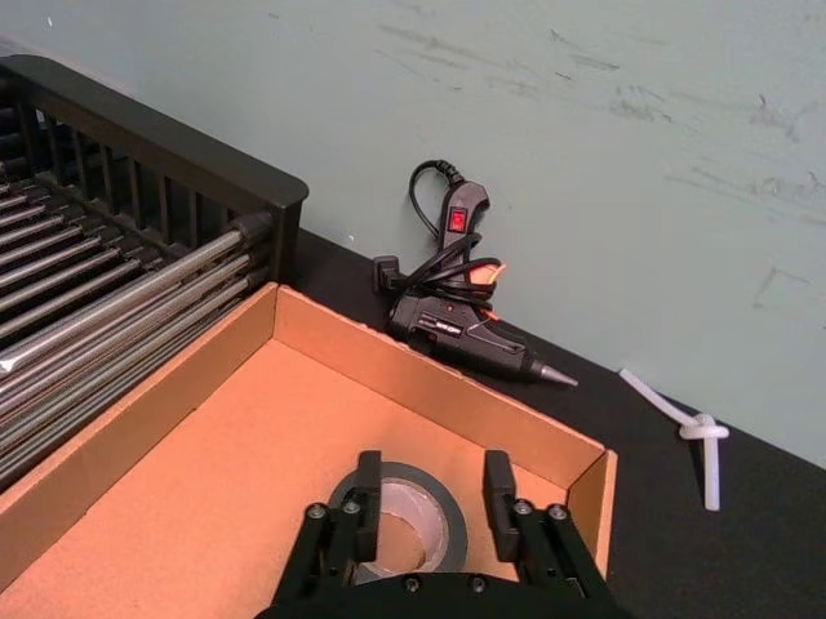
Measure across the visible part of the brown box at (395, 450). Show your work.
True span ≈ 23.5 cm
Edges: (54, 453), (605, 449)
Span in the image = √((605 - 54)² + (453 - 449)²) = 551 px
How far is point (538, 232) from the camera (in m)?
0.326
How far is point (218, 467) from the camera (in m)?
0.234
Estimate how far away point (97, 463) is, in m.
0.198
